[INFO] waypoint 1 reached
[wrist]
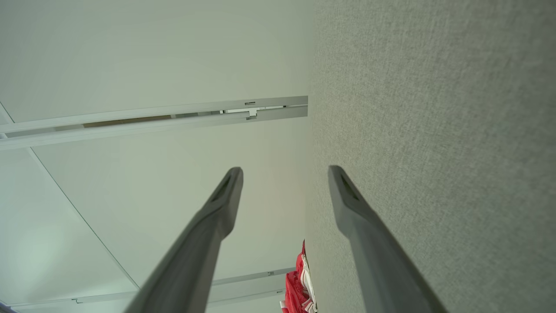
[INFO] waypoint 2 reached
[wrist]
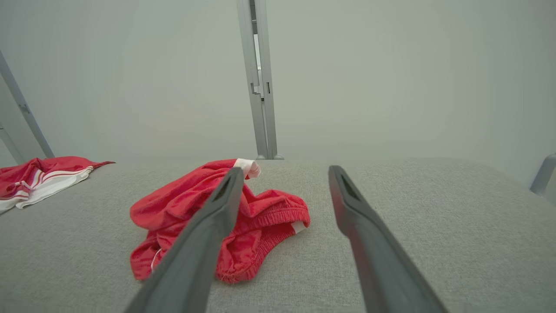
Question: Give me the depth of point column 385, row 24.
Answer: About 22.8 inches.

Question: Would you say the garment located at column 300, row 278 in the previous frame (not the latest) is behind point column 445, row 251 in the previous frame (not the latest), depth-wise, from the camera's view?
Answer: Yes.

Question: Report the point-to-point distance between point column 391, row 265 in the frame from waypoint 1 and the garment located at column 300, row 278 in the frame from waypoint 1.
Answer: About 26.9 inches.

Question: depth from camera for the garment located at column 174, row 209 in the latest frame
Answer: About 8.3 inches.

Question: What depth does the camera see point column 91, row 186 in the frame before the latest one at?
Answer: About 31.1 inches.

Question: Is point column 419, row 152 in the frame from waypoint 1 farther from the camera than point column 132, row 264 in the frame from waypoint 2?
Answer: No.

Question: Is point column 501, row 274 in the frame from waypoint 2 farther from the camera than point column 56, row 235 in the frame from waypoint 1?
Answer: No.

